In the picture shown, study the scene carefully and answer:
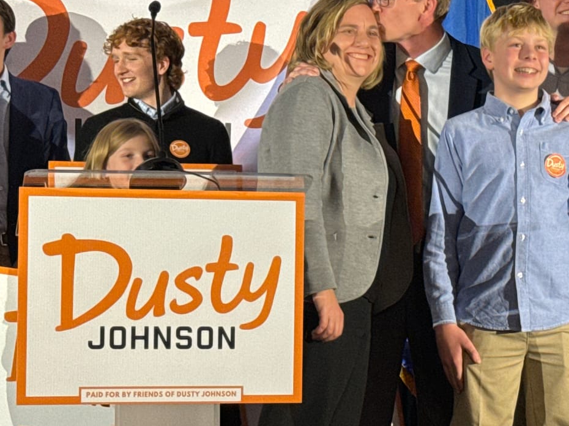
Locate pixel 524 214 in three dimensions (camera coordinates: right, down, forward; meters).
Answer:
(0.61, 0.00, 3.22)

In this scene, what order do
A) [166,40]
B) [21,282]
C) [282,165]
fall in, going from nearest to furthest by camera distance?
[21,282] < [282,165] < [166,40]

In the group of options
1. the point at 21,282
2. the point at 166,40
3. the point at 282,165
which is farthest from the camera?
the point at 166,40

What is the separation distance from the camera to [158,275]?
8.59 ft

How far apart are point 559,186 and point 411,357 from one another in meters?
0.65

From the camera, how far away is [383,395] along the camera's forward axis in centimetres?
343

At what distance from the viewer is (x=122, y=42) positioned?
404cm

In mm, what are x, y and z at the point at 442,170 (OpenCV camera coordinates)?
(407, -109, 3309)

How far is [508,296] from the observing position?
319cm

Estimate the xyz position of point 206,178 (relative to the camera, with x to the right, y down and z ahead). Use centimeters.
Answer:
(-16, -7, 269)

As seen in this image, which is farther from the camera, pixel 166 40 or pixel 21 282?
pixel 166 40

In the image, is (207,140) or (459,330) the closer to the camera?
(459,330)

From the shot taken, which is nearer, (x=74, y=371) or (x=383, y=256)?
(x=74, y=371)

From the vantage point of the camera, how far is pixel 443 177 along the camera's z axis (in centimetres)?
331

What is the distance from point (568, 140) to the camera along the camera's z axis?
3.28 m

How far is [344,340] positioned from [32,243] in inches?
33.8

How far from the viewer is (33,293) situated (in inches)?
102

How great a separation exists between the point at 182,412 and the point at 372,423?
0.87 meters

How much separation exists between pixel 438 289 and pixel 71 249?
1.01 m

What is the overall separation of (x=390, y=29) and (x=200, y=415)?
56.8 inches

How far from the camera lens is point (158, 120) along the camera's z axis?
2715 millimetres

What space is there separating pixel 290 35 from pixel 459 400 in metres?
1.73

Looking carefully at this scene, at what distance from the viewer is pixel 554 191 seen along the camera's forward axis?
3.24 metres
